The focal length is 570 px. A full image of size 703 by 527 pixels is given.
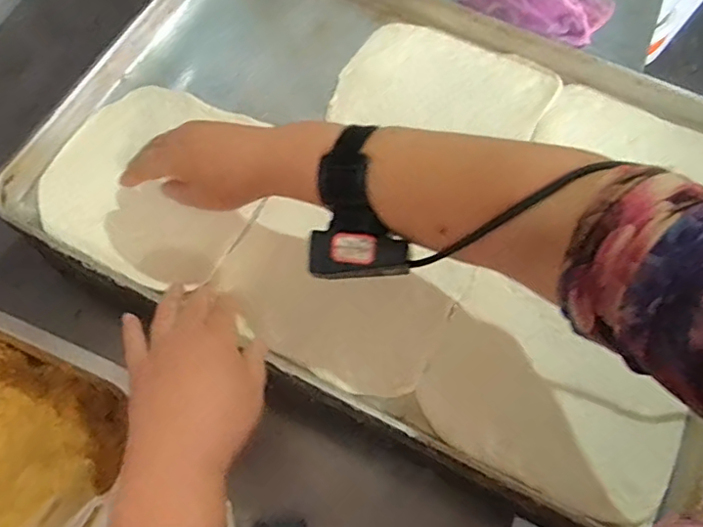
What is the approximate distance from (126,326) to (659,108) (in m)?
0.52

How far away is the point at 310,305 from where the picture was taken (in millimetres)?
472

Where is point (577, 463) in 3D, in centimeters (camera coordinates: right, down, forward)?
(16.7, 14.9, 43.3)

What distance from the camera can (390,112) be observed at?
1.804 ft

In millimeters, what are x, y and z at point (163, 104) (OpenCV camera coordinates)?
(-177, -150, 530)

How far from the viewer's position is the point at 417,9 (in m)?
0.58

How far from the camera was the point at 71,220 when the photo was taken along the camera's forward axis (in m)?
0.49

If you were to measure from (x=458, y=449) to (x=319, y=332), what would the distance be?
0.14 meters

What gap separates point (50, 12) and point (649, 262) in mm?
813

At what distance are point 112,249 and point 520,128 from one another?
1.291ft

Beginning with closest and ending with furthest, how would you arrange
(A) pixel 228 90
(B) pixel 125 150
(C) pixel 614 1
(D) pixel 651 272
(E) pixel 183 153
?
(D) pixel 651 272 → (E) pixel 183 153 → (B) pixel 125 150 → (A) pixel 228 90 → (C) pixel 614 1

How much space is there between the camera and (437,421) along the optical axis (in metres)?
0.44

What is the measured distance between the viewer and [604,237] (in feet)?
0.97

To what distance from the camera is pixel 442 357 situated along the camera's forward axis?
0.47m

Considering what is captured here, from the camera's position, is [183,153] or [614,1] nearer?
[183,153]

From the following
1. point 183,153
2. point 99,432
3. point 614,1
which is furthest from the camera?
point 614,1

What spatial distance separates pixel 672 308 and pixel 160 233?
0.39 meters

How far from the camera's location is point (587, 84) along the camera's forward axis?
1.869 ft

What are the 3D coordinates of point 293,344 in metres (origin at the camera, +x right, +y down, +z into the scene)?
(-0.047, 0.065, 0.461)

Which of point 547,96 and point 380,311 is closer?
point 380,311

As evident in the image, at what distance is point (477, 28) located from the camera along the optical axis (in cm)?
57.4

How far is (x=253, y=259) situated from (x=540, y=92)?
1.067 ft

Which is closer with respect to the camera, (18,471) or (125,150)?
(18,471)
